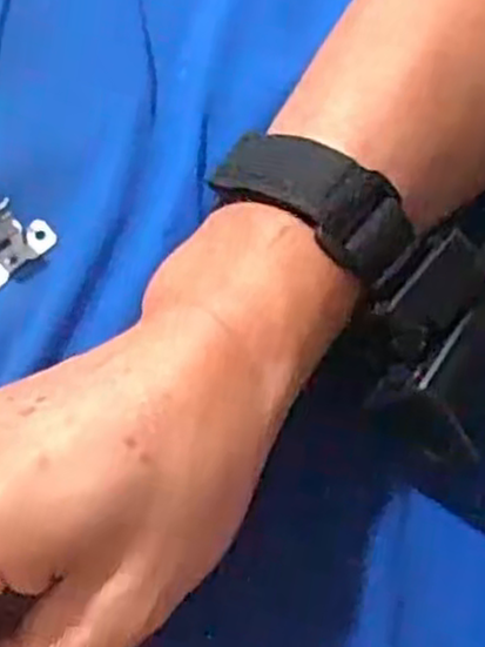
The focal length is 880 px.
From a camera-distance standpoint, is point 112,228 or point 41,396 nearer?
point 41,396

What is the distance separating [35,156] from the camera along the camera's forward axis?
31.3 cm

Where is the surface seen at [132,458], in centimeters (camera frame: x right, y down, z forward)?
(-2.7, 3.2, 21.1)

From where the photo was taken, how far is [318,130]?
25.8 centimetres

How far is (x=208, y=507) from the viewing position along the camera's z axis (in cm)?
22.2

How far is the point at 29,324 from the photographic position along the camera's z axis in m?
0.293

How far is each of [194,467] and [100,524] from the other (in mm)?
28

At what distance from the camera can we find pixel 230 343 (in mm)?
233

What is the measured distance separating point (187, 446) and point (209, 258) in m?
0.060

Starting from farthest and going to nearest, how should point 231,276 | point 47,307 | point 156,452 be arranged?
point 47,307, point 231,276, point 156,452

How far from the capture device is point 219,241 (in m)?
0.257

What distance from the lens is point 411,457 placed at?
28.7cm

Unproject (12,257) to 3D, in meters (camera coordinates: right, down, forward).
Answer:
(-0.080, -0.023, 0.299)

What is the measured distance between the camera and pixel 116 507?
0.207 m

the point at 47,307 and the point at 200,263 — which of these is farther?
the point at 47,307

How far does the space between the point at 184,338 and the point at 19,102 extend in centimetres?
14.0

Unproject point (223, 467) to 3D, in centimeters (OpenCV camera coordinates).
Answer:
(-0.5, 3.6, 22.6)

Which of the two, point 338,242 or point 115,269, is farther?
point 115,269

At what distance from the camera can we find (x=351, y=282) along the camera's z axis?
9.72 inches

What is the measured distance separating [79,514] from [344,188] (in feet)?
0.365

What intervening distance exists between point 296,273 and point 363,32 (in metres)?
0.083

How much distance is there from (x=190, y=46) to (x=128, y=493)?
18.7 cm

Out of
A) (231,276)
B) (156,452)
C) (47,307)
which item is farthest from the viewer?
(47,307)
